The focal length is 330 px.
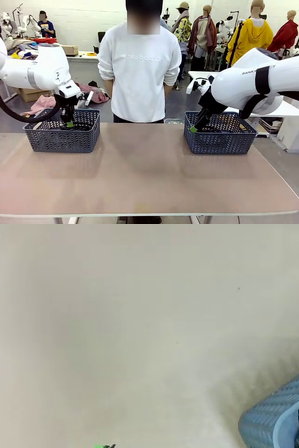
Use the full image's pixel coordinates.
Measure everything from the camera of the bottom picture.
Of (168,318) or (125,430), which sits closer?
(125,430)

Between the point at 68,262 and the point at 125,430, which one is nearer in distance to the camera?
the point at 125,430

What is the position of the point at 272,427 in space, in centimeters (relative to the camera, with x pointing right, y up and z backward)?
(9.2, -6.9, -23.4)

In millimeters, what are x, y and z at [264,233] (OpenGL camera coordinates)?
(142, 132, -392)

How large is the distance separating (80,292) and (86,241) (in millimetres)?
63

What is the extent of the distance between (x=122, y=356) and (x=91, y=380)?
0.042 metres

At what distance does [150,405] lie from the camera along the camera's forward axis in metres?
0.351

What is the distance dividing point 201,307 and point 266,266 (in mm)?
99

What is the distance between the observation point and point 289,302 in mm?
379

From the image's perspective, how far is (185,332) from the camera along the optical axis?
0.366 m

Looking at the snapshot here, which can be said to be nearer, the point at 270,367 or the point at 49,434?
the point at 49,434

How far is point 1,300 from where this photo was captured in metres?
0.362

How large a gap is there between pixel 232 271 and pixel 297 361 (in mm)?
133

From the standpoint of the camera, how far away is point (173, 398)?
1.160 feet

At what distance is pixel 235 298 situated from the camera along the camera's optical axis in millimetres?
375

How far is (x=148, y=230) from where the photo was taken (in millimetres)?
384

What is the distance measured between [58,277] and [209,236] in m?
0.183

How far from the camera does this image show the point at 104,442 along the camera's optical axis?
1.121 ft

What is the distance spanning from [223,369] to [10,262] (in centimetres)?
27.8

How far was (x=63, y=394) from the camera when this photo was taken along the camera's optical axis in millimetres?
349

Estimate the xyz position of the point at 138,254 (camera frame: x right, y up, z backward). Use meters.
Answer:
(-0.014, 0.093, -0.379)
